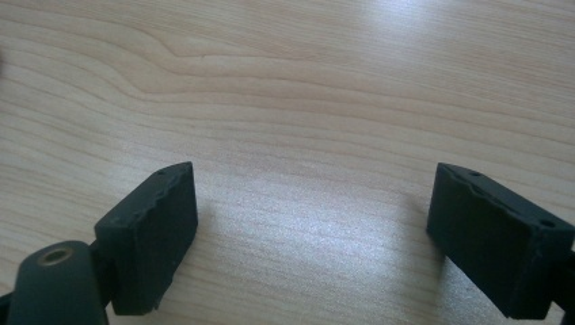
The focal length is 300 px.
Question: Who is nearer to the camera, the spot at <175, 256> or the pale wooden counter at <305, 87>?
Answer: The spot at <175, 256>

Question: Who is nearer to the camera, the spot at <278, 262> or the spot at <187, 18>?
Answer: The spot at <278, 262>

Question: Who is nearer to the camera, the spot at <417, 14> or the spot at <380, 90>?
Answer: The spot at <380, 90>

